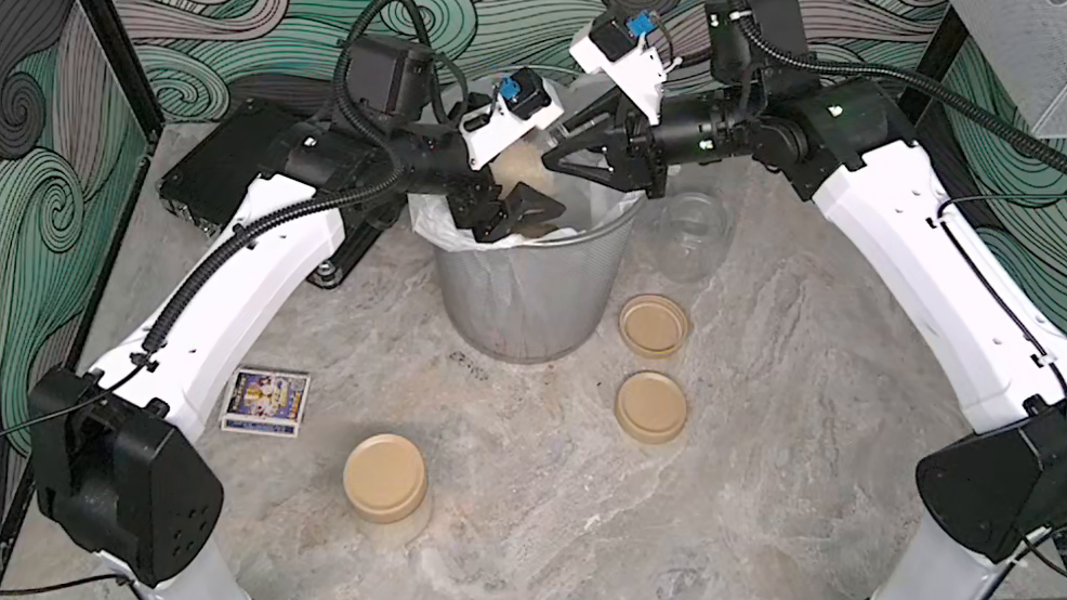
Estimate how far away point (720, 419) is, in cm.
92.9
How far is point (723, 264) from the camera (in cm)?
107.0
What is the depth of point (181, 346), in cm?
46.8
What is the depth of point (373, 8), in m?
0.62
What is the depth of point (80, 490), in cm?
47.4
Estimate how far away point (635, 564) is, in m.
0.82
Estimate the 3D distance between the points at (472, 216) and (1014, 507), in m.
0.42
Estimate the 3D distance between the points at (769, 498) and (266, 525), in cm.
55.1
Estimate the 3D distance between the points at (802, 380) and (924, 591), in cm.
38.5
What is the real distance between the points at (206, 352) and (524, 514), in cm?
51.0
